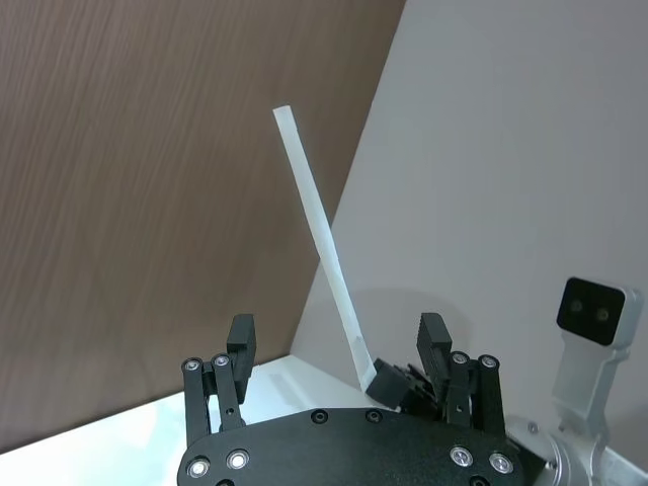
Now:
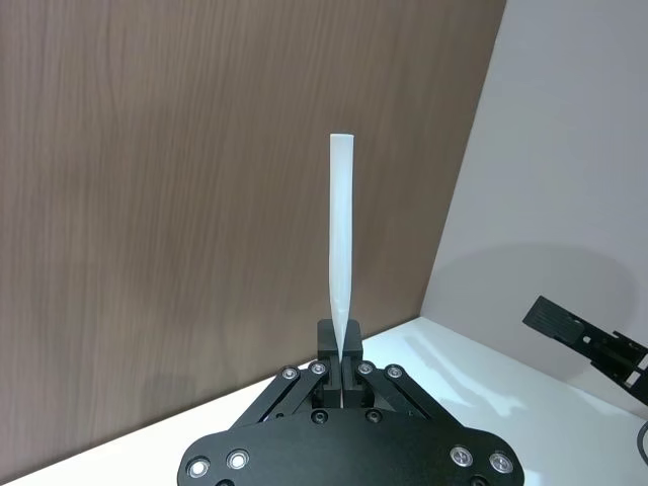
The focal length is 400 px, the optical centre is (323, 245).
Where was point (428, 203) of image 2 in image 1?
[302, 244]
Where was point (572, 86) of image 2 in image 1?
[428, 156]
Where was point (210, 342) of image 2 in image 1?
[37, 376]
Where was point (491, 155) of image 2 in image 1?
[361, 206]
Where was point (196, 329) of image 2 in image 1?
[21, 360]
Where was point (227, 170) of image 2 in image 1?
[77, 191]
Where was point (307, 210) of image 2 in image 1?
[169, 240]
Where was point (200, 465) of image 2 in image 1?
on the gripper
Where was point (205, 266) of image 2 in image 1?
[39, 290]
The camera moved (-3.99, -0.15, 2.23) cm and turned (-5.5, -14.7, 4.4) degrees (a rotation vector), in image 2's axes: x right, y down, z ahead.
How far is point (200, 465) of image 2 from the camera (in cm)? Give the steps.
In image 1: it moves with the camera, so can't triangulate
Depth by eye ≈ 12.3 cm
